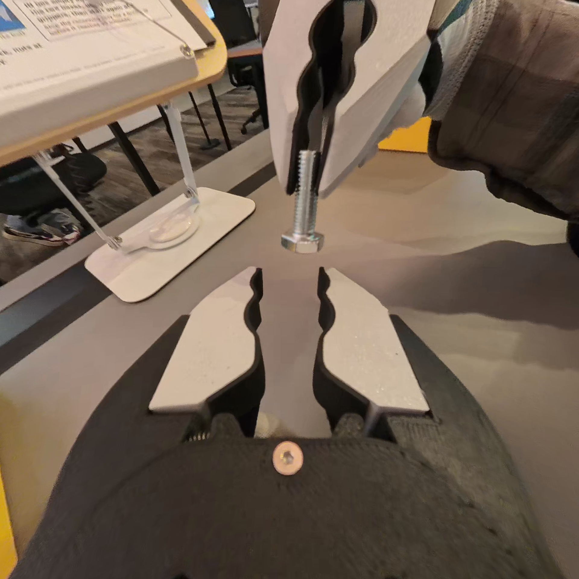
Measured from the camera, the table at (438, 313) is 8.3 in away.
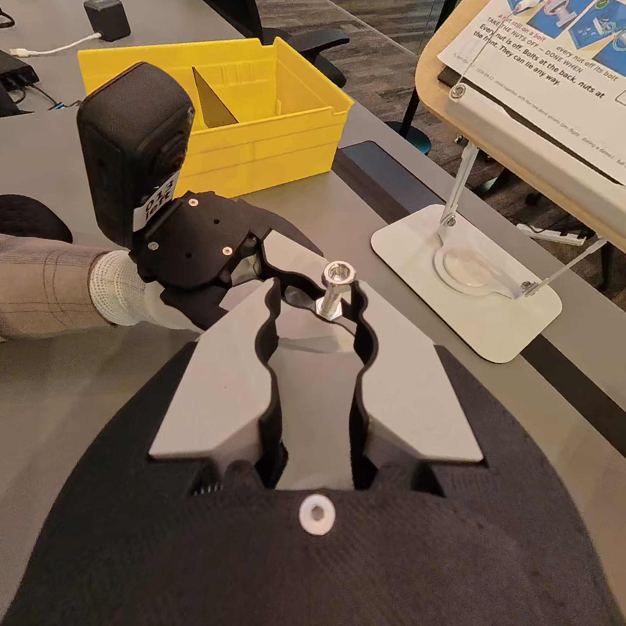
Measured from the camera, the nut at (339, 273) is 6.2 in away.
